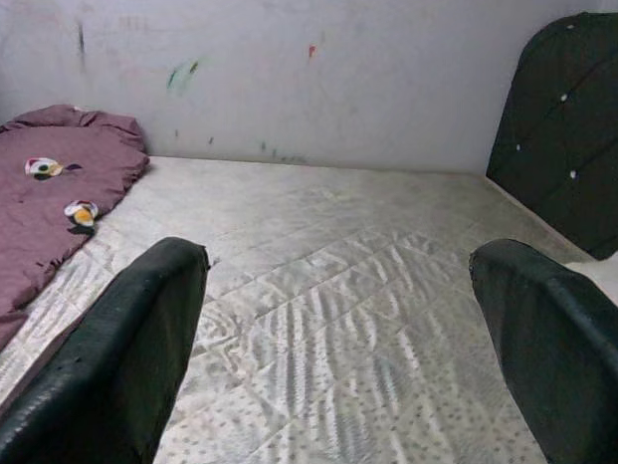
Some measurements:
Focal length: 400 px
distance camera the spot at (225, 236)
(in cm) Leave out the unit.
97.0
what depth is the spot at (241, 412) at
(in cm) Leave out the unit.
55.9
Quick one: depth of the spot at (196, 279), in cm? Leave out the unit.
9.2
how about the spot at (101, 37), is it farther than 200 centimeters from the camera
No.
